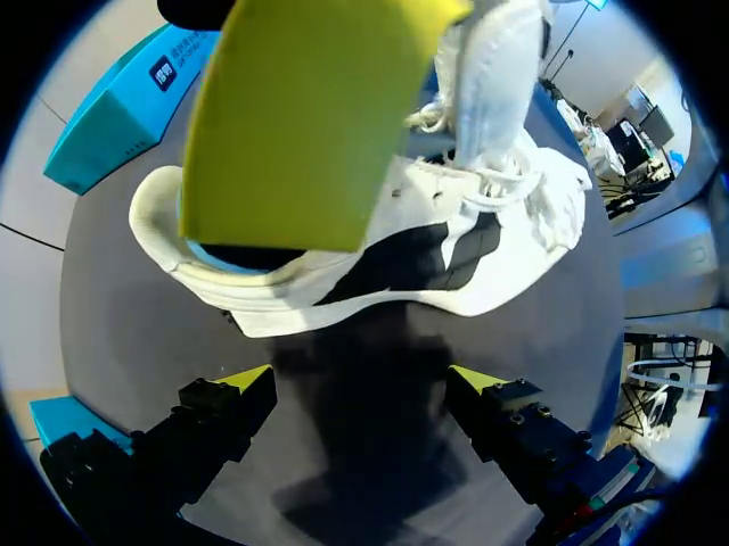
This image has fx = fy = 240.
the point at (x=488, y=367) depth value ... 17.3cm
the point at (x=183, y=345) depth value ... 17.1cm
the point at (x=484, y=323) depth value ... 17.9cm
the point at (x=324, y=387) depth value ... 17.0cm
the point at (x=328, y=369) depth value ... 17.2cm
